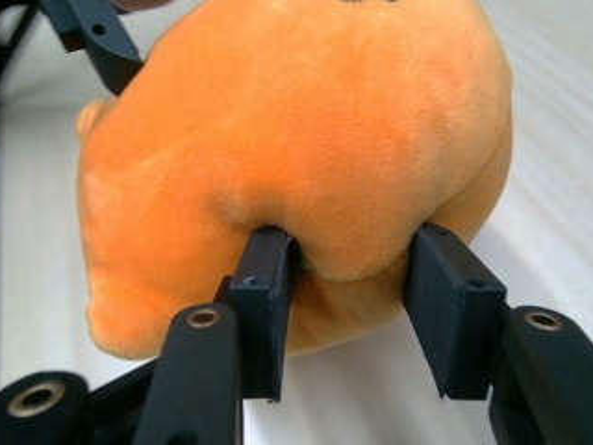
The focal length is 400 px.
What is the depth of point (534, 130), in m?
0.250
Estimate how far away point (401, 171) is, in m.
0.090
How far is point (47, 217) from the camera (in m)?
0.242
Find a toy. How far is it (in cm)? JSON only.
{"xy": [308, 117], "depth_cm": 9.7}
